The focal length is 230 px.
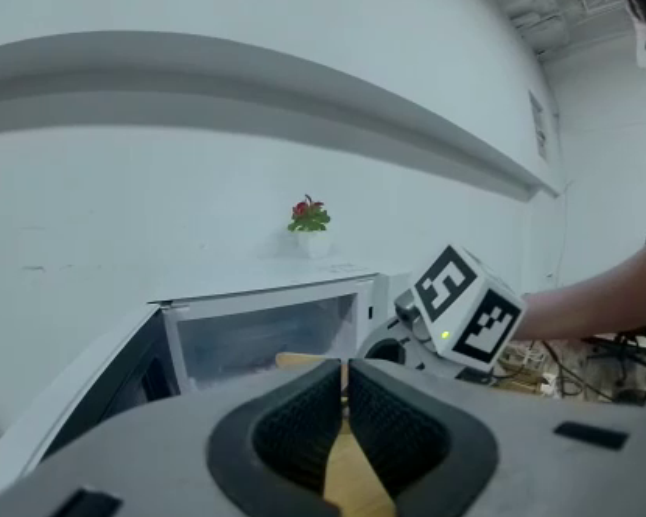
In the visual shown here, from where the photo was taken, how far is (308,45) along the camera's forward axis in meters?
0.46

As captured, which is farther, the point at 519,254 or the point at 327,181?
the point at 519,254

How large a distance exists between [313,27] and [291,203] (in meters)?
0.50

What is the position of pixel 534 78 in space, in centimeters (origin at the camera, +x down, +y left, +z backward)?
(-167.0, -197.5, -133.0)

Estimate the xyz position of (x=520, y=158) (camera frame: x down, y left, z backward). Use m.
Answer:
(-0.595, -1.193, -1.066)

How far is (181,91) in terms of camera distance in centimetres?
48.1

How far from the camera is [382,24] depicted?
0.56 m

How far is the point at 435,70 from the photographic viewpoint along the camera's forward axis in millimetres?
676

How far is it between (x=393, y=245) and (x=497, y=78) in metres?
1.27

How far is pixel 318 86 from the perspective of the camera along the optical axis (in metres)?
0.57

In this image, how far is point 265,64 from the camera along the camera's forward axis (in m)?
0.47

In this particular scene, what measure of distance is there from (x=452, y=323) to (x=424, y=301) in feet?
0.14

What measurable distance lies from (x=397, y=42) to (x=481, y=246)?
1.09 meters

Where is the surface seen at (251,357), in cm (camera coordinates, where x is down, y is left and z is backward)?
(22.0, 15.9, -49.8)

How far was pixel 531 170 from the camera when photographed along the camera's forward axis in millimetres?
1167

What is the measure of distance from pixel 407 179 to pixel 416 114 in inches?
9.76

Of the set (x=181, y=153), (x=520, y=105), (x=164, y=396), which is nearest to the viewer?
(x=164, y=396)

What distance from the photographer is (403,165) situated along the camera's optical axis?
82.8 centimetres

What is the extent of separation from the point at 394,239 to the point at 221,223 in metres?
0.59

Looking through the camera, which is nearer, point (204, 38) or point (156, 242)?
point (204, 38)

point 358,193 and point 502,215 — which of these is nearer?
point 358,193

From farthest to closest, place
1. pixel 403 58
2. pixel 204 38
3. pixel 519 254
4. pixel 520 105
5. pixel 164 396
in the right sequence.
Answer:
pixel 519 254 → pixel 520 105 → pixel 403 58 → pixel 204 38 → pixel 164 396

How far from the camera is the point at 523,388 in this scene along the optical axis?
110.6 cm
